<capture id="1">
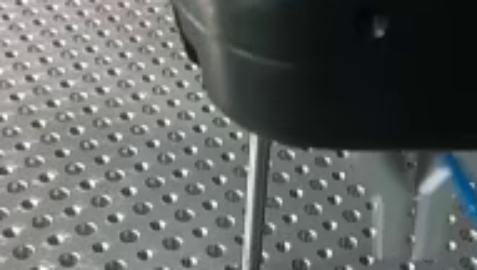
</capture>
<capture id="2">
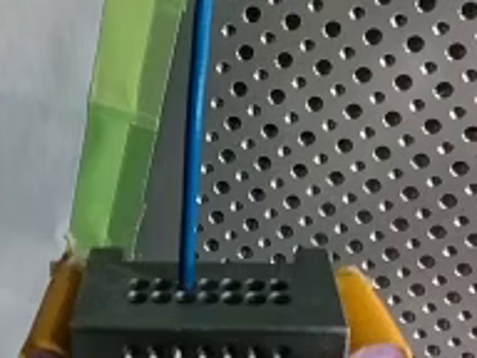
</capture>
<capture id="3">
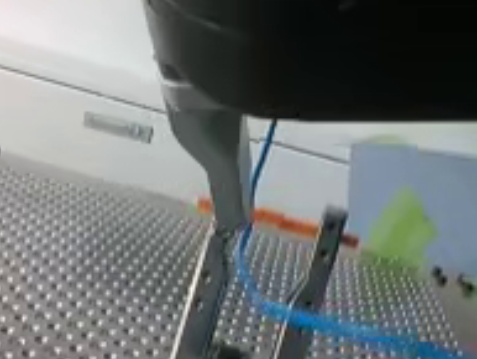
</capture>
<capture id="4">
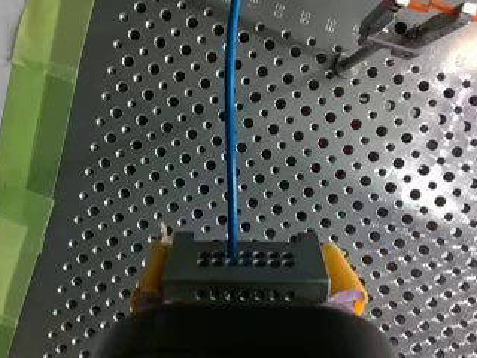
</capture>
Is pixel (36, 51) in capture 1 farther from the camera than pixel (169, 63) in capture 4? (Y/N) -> Y
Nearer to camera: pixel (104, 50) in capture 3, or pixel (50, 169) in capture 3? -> pixel (50, 169) in capture 3
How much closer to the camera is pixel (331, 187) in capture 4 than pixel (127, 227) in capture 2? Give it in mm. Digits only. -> 89
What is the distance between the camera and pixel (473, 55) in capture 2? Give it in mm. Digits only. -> 369
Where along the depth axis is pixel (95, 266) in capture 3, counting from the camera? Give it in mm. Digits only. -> 583
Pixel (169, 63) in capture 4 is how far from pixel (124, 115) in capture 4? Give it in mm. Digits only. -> 53
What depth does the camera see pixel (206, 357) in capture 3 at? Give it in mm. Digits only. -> 185
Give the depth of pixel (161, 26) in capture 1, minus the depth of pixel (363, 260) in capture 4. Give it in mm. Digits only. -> 153
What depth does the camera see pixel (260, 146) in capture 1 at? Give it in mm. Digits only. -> 282
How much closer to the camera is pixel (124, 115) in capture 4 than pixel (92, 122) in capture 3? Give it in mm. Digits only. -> 961
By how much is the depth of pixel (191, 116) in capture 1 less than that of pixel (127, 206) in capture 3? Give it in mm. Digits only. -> 323
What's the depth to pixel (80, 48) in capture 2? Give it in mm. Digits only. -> 393
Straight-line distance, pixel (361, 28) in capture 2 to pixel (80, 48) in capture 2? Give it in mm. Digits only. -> 145
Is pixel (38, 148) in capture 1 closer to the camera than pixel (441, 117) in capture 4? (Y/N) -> N
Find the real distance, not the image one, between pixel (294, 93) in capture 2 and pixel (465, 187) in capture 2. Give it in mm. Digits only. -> 104
